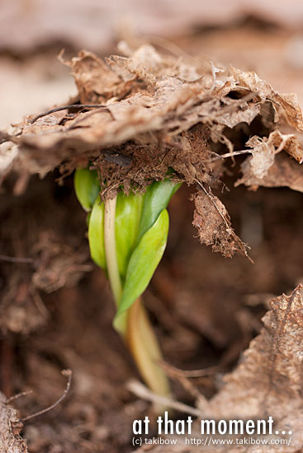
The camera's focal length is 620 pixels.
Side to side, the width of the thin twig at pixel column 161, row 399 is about two millimetres.
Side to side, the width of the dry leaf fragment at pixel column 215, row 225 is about six millimetres.
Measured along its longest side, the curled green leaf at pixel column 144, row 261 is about twenty-four millimetres.
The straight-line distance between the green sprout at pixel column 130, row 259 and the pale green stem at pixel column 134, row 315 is twenty millimetres.
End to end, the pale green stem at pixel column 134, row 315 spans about fifty millimetres.
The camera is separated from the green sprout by one hundred twenty-two millimetres.
